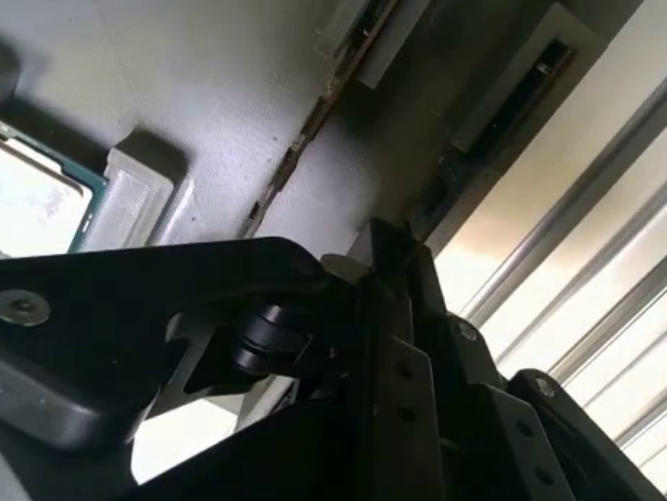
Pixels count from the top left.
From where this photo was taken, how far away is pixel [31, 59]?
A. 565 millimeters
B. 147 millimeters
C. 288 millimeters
B

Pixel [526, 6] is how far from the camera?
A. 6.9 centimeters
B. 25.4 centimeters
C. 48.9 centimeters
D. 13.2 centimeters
D

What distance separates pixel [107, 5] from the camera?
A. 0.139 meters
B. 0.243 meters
A

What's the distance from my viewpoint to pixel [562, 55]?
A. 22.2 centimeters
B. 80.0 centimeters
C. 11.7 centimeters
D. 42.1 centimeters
C

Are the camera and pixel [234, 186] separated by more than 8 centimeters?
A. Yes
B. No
A

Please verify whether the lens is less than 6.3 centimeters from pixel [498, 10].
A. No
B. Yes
A

